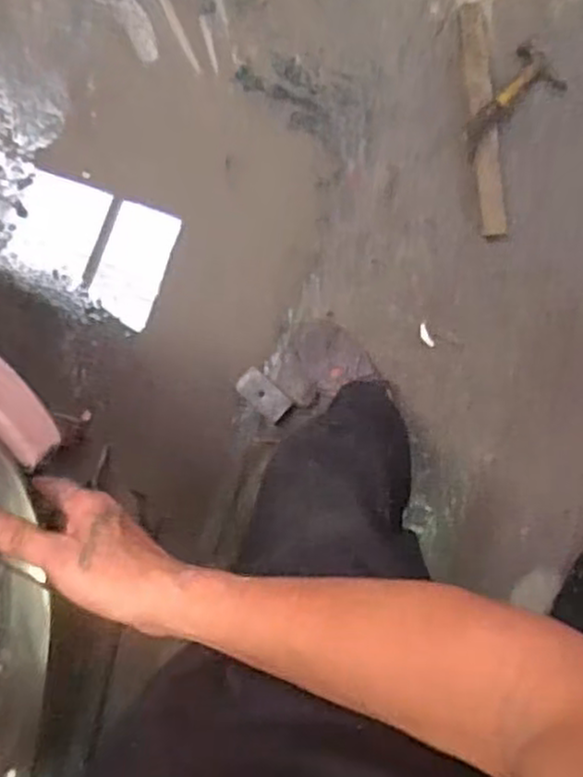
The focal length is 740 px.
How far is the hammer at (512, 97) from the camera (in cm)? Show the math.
Edge pixels: (467, 155), (566, 82)
Physical span across the view ≈ 21.5 cm
Span in pixels = √((566 - 467)² + (155 - 82)²) = 123 px
Depth = focal length × physical span / span in pixels = 740 × 21.5 / 123 = 129.3 cm
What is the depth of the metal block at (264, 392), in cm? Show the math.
Edge pixels: (241, 376), (284, 416)
Physical span across the view ≈ 10.2 cm
Span in pixels = √((284 - 241)² + (416 - 376)²) = 59 px
Depth = focal length × physical span / span in pixels = 740 × 10.2 / 59 = 127.9 cm
